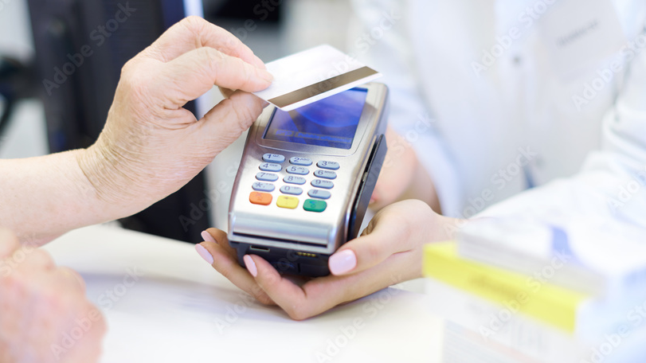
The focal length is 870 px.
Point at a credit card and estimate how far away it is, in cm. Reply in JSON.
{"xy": [314, 76], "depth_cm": 54.9}
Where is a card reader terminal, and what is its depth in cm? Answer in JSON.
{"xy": [309, 180], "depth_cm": 52.5}
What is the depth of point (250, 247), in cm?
52.3
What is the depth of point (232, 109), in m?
0.563
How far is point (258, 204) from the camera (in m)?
0.517
